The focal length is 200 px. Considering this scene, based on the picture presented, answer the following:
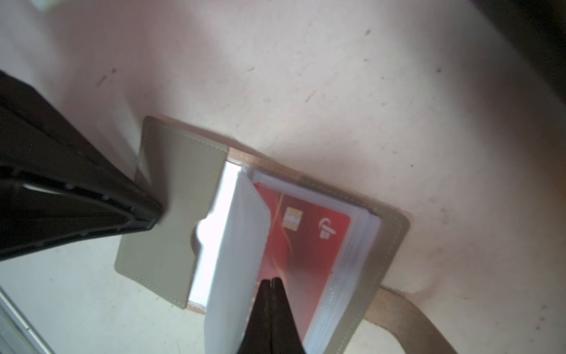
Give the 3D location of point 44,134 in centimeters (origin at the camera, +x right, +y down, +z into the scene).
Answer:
(-9.1, -1.6, 7.9)

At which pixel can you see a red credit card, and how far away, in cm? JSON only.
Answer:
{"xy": [309, 233], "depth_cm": 10.3}

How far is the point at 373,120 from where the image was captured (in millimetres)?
96

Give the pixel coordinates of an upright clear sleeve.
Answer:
[242,245]

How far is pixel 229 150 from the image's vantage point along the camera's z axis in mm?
111

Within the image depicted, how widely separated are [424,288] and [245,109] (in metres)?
0.132

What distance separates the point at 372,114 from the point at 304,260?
78mm

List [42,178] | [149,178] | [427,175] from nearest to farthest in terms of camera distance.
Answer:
[42,178], [427,175], [149,178]

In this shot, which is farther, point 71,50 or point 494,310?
point 71,50

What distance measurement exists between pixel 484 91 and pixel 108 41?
0.641 feet

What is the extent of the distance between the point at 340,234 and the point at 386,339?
0.233 feet

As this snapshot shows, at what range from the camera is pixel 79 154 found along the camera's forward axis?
8.9 centimetres

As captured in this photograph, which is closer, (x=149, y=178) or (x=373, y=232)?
(x=373, y=232)

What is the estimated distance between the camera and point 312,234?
10.2 centimetres

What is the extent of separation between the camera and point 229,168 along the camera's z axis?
4.34 inches

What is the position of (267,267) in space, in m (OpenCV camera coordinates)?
(-0.003, 0.047, 0.109)

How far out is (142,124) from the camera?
0.385ft

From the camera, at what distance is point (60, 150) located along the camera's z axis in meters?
0.082

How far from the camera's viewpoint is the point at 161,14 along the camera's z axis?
10.7 cm
